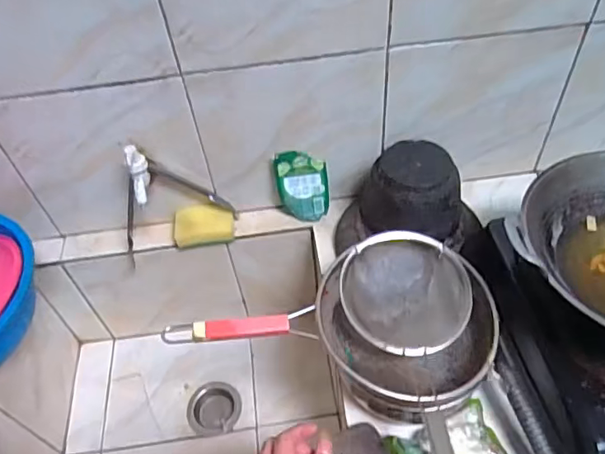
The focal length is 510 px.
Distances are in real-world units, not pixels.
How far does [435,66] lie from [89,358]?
89.8 centimetres

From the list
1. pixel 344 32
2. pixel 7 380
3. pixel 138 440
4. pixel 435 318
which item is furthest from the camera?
pixel 138 440

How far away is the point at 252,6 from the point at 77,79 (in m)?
0.278

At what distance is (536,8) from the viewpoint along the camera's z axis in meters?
0.720

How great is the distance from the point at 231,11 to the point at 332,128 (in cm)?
24.9

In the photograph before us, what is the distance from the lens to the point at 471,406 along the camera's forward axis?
26.18 inches

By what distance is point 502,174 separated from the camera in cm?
95.6

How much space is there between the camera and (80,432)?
98.9 centimetres

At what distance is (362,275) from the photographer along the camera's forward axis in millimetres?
688

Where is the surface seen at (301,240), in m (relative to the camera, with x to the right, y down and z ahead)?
(-0.002, 0.025, 0.943)

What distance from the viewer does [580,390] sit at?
0.588 metres

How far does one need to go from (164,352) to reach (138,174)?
1.515ft

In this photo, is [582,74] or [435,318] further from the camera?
[582,74]

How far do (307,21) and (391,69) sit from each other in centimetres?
15.3

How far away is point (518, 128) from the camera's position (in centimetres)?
87.0

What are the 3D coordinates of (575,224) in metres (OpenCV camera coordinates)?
(0.368, -0.004, 0.686)

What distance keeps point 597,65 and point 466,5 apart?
29.9cm

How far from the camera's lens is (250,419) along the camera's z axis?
0.989 meters

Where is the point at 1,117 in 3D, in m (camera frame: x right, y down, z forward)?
(-0.447, -0.162, 0.757)

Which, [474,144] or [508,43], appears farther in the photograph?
[474,144]

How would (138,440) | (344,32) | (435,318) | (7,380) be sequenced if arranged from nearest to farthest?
(435,318), (344,32), (7,380), (138,440)

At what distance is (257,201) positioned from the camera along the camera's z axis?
94.6cm

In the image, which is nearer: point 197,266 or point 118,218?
point 118,218
